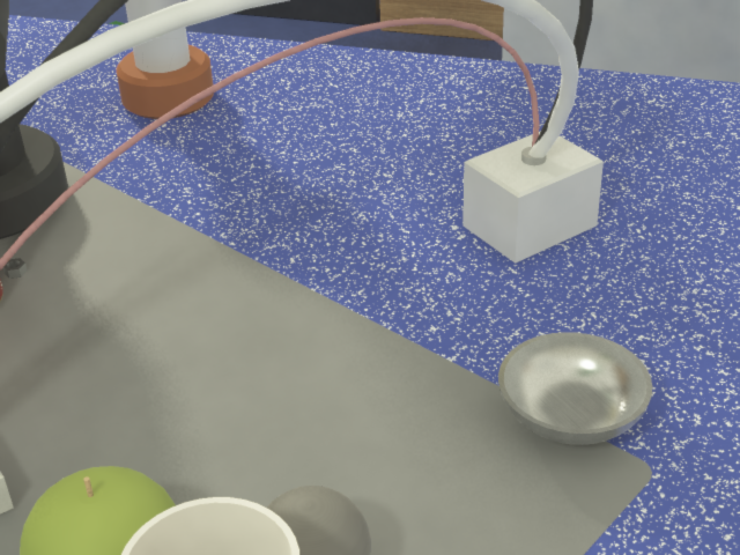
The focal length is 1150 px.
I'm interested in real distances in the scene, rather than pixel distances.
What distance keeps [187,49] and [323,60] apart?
0.131 meters

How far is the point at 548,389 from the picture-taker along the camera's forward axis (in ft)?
2.115

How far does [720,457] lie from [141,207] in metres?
0.433

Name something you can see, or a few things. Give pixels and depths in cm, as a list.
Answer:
- nut (15, 268): 75.1 cm
- bowl (575, 387): 64.5 cm

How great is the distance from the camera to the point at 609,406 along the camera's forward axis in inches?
24.87

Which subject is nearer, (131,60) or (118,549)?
(118,549)

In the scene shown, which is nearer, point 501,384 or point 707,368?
point 501,384

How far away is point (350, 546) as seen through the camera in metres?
0.510

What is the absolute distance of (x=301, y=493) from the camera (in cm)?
52.2

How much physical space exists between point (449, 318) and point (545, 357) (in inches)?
3.03

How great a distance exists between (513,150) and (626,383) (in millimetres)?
194

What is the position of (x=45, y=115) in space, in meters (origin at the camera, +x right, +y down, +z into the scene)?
(-0.265, -0.133, 0.938)

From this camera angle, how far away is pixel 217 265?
0.759 m

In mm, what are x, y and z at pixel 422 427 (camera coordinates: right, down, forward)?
(29, 82, 629)

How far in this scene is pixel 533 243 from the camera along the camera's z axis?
74.7cm

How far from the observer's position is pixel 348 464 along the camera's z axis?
60.9 cm

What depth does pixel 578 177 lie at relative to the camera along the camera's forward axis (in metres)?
0.741

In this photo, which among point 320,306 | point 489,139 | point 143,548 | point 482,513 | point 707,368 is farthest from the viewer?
point 489,139
